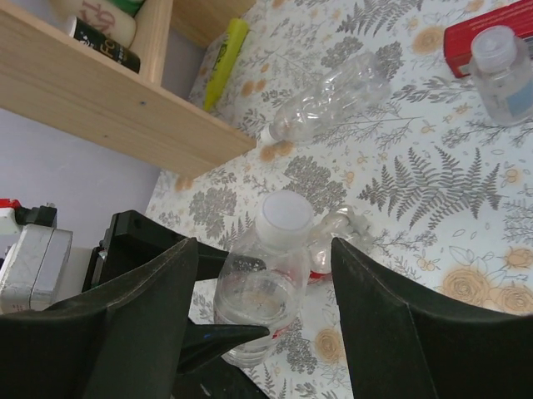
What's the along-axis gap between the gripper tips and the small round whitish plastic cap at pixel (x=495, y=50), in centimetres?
~17.4 centimetres

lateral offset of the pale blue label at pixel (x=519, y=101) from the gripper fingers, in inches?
9.0 inches right

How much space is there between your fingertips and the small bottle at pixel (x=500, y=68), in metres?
~0.256 metres

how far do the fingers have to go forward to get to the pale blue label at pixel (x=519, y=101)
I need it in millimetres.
~178 millimetres

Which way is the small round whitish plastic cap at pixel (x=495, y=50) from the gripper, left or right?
right

